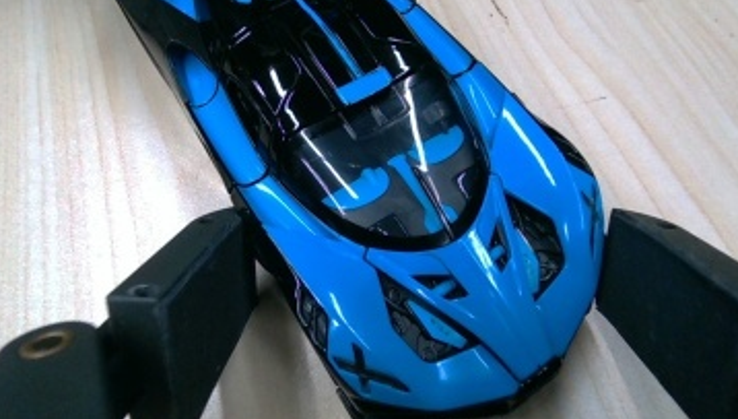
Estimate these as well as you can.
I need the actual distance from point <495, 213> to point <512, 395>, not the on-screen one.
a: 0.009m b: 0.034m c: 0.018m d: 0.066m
b
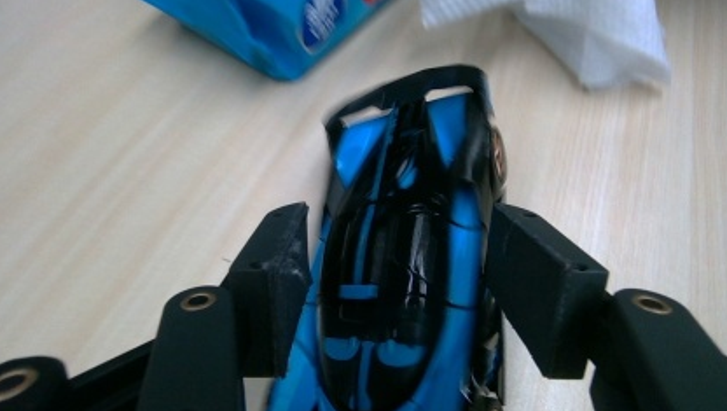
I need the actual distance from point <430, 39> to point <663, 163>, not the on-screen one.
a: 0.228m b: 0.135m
b
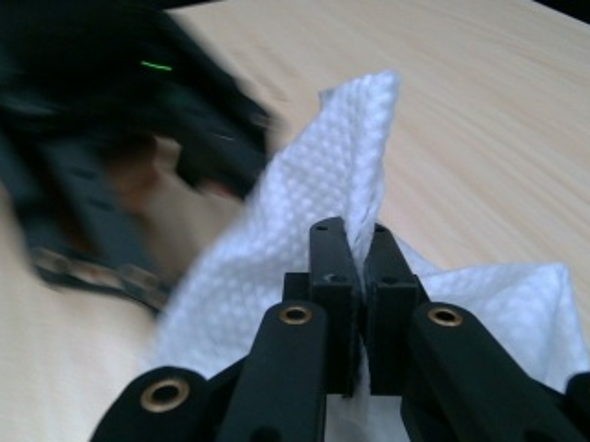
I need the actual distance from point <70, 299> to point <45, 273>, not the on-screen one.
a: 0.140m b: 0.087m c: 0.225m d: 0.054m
b
